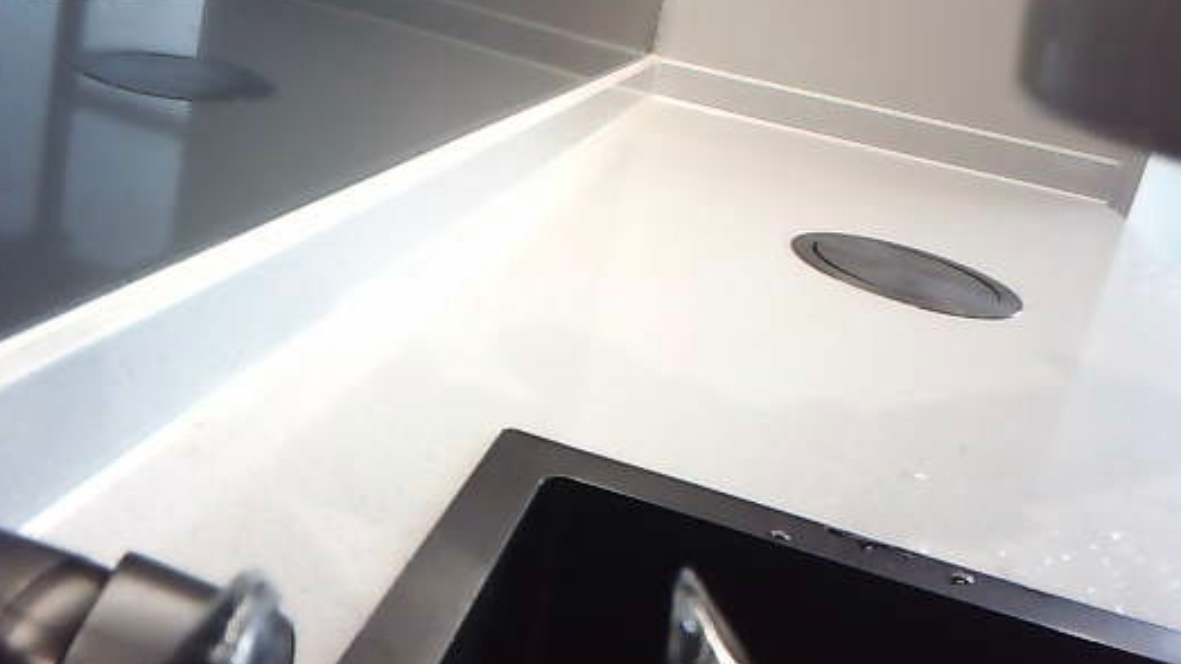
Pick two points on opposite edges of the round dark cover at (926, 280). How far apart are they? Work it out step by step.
Physical size ≈ 16.5 cm
Edges: (794, 240), (1018, 309)
Apparent size = √((1018 - 794)² + (309 - 240)²) = 234 px
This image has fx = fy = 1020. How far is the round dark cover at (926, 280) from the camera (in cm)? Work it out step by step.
Depth = focal length · physical size / apparent size = 1020 · 16.5 / 234 = 71.9 cm
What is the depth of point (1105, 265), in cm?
92.8
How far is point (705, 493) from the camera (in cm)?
39.4
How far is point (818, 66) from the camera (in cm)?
125.4
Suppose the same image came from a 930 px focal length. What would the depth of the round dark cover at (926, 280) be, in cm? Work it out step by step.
Depth = focal length · physical size / apparent size = 930 · 16.5 / 234 = 65.6 cm
